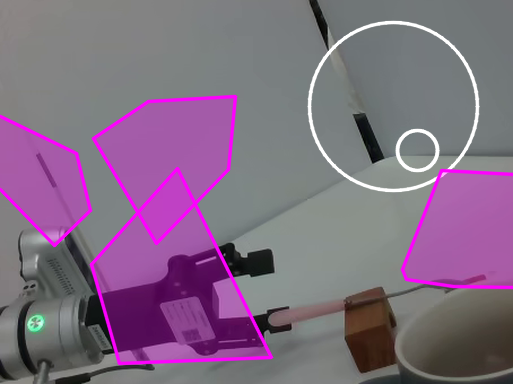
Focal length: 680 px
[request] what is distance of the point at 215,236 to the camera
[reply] Approx. 36.2 inches.
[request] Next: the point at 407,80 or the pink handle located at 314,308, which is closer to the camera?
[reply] The pink handle located at 314,308.
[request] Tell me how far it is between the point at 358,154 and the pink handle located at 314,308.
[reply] Approx. 19.2 inches.
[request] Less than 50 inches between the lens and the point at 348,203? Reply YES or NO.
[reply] YES.
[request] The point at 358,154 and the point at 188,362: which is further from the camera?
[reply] The point at 358,154.
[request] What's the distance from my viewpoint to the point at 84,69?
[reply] Approx. 33.1 inches.
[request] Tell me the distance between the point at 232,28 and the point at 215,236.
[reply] Approx. 11.0 inches.
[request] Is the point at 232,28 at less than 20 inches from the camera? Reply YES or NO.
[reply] NO.
